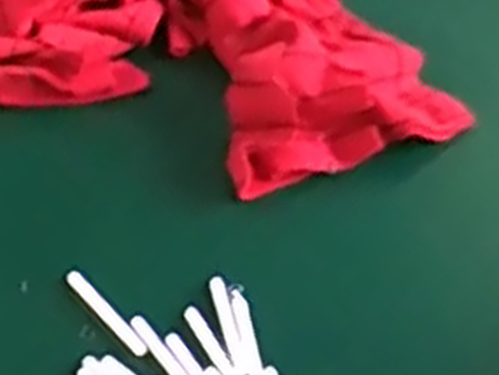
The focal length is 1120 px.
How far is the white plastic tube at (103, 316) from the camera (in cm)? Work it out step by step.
Endpoints: (67, 273), (145, 355)
Actual span ≈ 5.4 cm
Apparent span = √((145 − 67)² + (355 − 273)²) = 113 px
Depth = focal length × actual span ÷ apparent span = 1120 × 5.4 ÷ 113 = 53.5 cm
